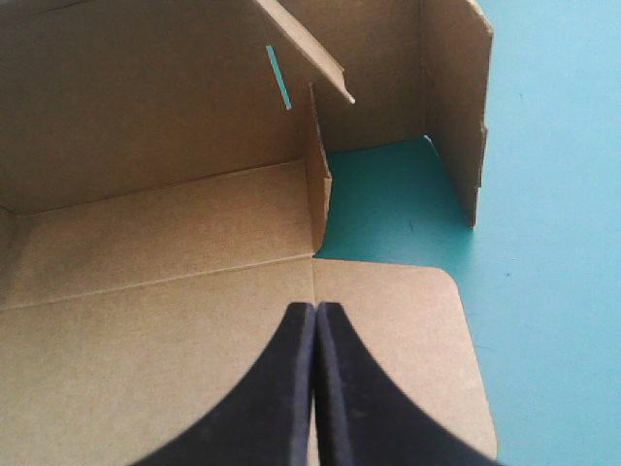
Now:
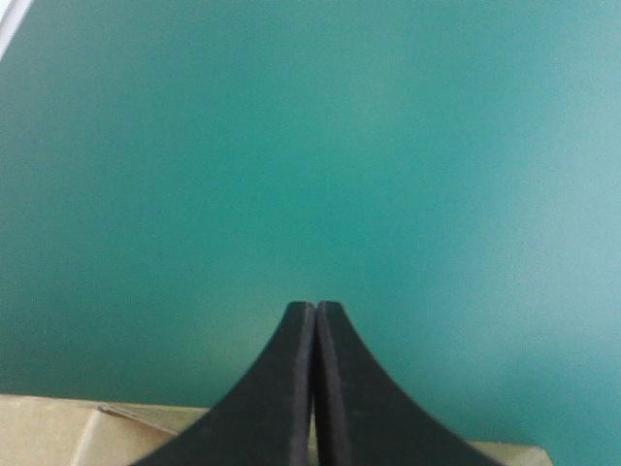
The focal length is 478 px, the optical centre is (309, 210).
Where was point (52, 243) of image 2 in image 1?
out of view
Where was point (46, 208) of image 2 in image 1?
out of view
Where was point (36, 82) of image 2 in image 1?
out of view
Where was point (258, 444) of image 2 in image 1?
on the gripper
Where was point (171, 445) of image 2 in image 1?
on the gripper
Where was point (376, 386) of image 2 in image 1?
on the gripper
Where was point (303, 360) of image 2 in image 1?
on the gripper
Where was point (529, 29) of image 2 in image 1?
out of view
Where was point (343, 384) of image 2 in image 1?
on the gripper
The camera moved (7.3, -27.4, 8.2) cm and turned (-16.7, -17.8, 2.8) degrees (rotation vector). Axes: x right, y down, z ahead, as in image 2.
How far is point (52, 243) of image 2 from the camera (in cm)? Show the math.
Match in image 1: out of view, so can't triangulate
Estimated depth ≈ 49.0 cm
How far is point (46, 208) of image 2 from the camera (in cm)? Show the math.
Match in image 1: out of view, so can't triangulate
Estimated depth ≈ 51.4 cm
